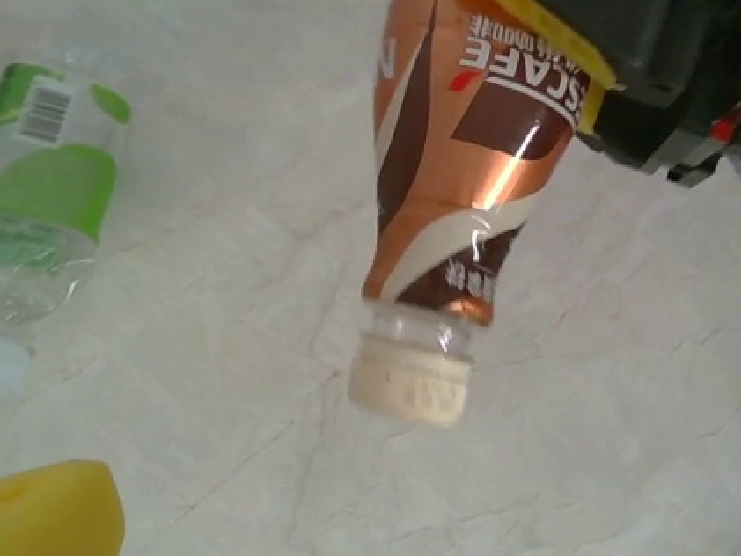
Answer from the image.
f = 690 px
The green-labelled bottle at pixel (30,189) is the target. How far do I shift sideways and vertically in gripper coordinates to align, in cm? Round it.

It's 17 centimeters to the left and 3 centimeters down.

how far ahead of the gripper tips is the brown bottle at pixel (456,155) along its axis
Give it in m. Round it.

Approx. 0.11 meters.

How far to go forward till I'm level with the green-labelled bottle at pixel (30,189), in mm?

Something like 190 millimeters.

